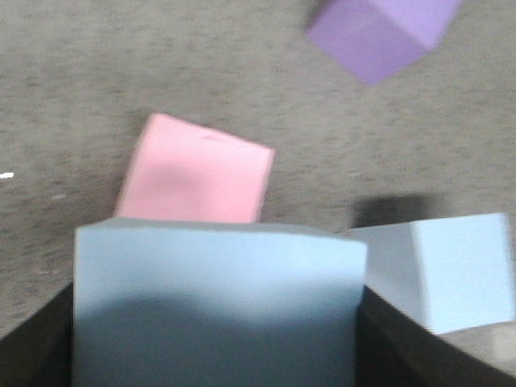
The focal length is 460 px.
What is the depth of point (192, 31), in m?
0.29
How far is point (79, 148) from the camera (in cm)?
26.6
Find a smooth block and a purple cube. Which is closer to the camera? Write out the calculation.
Smooth block: at (213, 328), depth ~ 9.4 cm
Purple cube: at (376, 32), depth ~ 27.5 cm
Depths: 9.4 < 27.5
Answer: smooth block
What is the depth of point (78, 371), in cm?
9.3
